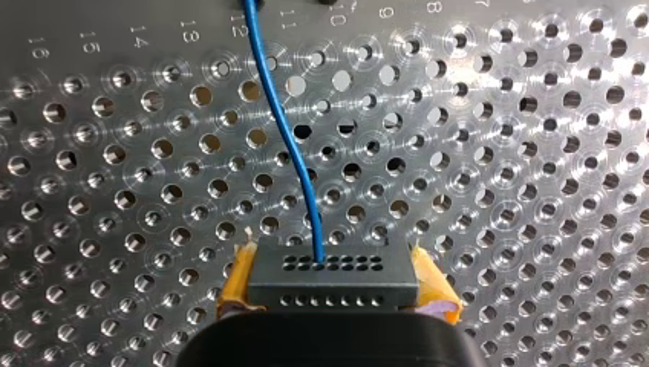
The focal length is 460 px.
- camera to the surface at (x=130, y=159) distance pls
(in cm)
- It's about 19.7cm away.
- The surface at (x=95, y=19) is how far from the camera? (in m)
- Depth: 0.183m.
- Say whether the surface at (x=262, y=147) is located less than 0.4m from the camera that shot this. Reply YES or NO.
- YES
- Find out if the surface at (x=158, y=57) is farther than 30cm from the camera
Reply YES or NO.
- NO
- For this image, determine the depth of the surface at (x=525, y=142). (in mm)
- 213mm or so.
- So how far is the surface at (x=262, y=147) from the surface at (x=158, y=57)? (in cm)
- Roughly 5.5cm.
